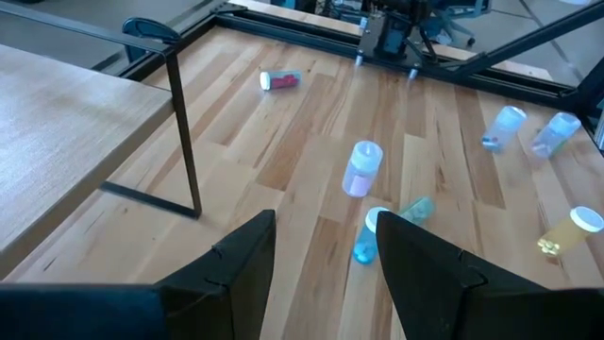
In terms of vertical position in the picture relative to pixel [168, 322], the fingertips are further up.
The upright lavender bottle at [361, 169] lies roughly 22.6 cm from the fingertips.
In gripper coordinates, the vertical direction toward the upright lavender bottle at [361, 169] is down.
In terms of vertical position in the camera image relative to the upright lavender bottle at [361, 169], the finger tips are further down.
